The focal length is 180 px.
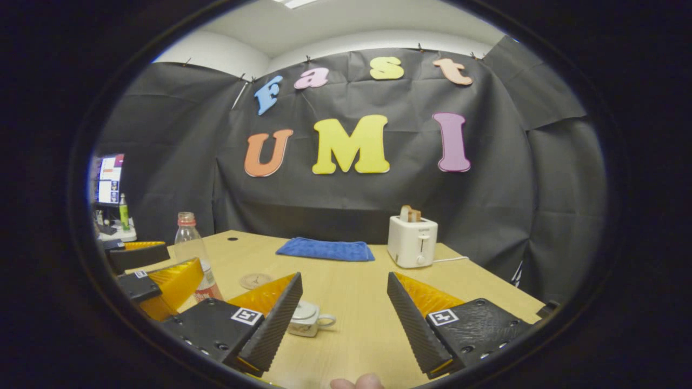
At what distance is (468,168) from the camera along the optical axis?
56.3cm

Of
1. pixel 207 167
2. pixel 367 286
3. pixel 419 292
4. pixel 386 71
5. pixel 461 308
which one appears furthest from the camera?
pixel 207 167

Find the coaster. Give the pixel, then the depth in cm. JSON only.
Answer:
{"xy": [254, 280], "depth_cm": 35.4}

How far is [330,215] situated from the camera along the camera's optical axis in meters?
0.76

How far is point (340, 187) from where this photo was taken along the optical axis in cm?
75.0

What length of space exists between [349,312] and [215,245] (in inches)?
25.20

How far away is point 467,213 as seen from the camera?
0.60 metres

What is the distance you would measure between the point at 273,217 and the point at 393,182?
0.61m

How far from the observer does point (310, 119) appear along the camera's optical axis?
801 mm

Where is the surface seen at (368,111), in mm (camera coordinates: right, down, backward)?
(97, -470, -714)

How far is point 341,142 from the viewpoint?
2.464ft

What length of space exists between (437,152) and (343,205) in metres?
0.47

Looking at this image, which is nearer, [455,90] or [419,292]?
[419,292]

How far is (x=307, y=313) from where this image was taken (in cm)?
20.0

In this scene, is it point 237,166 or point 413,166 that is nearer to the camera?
point 413,166

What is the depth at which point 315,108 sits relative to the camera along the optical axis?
79.2 cm

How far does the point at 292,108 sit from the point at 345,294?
1.03m

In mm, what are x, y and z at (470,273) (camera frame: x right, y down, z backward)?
(367, 252, -374)

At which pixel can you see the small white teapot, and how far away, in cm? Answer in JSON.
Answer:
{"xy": [307, 319], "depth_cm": 18.5}

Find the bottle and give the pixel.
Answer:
(190,253)
